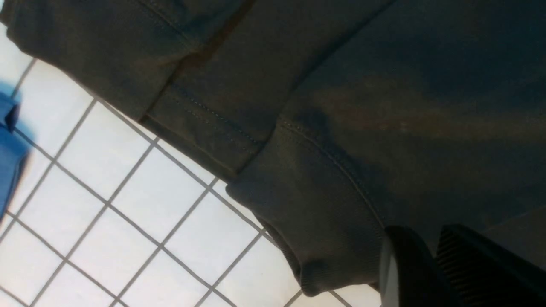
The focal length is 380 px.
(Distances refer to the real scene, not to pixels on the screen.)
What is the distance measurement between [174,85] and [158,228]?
0.082m

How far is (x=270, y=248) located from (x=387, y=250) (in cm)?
11.7

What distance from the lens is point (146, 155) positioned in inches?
8.34

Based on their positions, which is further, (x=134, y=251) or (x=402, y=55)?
(x=134, y=251)

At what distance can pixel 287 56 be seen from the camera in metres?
0.191

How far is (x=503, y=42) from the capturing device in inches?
7.15

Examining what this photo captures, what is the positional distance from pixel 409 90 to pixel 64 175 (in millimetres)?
191

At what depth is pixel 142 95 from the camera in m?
0.193

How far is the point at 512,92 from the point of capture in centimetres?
18.4

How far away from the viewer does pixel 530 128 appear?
0.615 ft

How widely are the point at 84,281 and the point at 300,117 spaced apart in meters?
0.163

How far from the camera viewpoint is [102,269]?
0.229 m

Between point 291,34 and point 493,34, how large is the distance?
0.310ft

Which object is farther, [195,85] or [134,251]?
[134,251]

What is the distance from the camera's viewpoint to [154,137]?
8.24 inches

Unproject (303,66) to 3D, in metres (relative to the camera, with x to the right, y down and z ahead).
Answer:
(0.015, -0.046, 0.192)

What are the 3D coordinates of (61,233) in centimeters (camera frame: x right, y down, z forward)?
(-12.4, 4.4, 22.6)

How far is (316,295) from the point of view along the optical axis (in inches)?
8.56

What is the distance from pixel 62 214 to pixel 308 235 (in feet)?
0.466

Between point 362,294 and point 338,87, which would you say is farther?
point 362,294

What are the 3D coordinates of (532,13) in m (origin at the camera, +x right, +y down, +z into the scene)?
(0.120, -0.067, 0.178)
